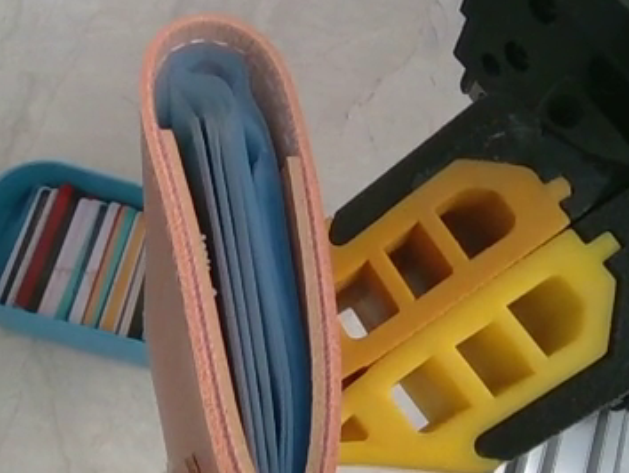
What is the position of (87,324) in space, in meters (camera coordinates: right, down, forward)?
(-0.129, 0.050, 0.390)

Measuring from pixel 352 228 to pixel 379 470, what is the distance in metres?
0.33

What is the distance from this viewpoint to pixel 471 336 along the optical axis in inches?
4.61

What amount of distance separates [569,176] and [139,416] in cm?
33.8

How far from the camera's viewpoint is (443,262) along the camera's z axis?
0.387 ft

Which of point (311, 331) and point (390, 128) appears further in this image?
point (390, 128)

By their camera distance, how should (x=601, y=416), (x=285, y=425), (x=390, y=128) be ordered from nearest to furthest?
(x=285, y=425), (x=601, y=416), (x=390, y=128)

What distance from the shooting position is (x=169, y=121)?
0.277 ft

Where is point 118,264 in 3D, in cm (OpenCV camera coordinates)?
(-11.8, 1.7, 41.3)

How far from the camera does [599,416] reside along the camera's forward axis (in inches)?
18.67

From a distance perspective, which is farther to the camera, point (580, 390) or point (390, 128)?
point (390, 128)

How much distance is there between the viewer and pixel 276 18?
584 millimetres

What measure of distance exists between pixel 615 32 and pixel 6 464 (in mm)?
367

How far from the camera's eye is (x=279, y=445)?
7.2 cm

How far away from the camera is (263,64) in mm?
86

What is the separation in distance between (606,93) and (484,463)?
0.07 m

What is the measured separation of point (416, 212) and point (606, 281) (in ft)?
0.10

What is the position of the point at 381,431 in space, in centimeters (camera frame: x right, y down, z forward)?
(1.1, 3.2, 11.6)

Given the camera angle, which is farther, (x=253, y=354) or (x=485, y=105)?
(x=485, y=105)

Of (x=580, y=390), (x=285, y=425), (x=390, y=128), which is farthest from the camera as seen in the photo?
(x=390, y=128)

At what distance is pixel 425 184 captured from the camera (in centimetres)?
12.0

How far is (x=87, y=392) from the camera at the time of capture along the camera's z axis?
39.8 centimetres

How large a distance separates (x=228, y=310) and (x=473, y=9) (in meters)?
0.10
